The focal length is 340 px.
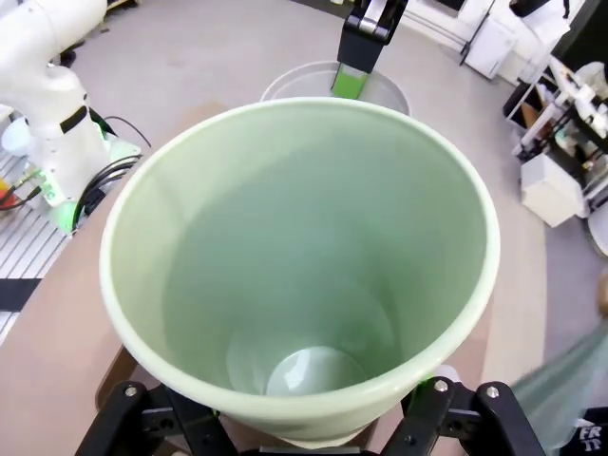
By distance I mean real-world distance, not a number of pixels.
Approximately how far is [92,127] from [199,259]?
1.832 feet

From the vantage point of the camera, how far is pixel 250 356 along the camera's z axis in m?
0.162

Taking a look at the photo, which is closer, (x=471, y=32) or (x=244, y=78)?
(x=244, y=78)

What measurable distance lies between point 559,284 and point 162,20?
11.495 feet

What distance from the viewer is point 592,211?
214.1 centimetres

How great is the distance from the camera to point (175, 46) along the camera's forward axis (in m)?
2.094

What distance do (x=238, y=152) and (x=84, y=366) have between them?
35.8 centimetres

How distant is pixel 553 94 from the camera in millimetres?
2059

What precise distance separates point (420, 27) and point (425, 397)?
3925 millimetres

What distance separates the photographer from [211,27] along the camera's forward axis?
7.583ft

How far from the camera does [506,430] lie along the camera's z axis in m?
0.072

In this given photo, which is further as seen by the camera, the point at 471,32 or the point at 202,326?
the point at 471,32

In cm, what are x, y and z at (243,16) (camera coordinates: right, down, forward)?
(-54.7, -186.7, 248.9)

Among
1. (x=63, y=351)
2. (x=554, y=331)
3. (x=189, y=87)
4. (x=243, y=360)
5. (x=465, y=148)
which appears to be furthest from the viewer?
(x=465, y=148)

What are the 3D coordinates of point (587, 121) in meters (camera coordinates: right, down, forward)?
(1.789, -0.735, 1.592)

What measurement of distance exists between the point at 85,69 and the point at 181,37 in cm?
76.4

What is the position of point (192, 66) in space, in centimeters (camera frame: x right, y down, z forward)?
(-75.8, -110.8, 198.8)

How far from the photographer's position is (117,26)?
7.047 ft

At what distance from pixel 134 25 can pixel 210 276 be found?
118.57 inches

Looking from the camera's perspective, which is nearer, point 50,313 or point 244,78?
point 50,313

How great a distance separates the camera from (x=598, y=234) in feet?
6.497

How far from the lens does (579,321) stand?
1649 millimetres

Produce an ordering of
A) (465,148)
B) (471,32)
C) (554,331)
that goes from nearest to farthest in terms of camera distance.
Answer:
(554,331) → (465,148) → (471,32)
